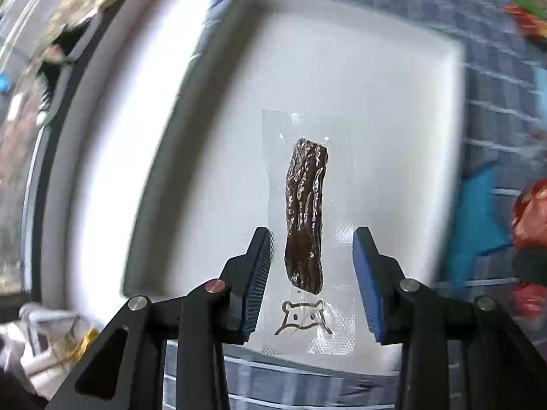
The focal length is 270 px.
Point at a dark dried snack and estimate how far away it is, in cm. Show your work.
Pixel: (309, 159)
Endpoints: (286, 215), (321, 216)
Span in pixels = √((321 - 286)² + (216 - 215)²) = 35 px
True span ≈ 1.7 cm
Depth = focal length × true span / span in pixels = 270 × 1.7 / 35 = 13.1 cm
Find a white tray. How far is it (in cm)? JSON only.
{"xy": [381, 73], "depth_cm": 22.4}
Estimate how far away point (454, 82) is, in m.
0.20
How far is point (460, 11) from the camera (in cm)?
25.1
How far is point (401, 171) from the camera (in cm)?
20.8
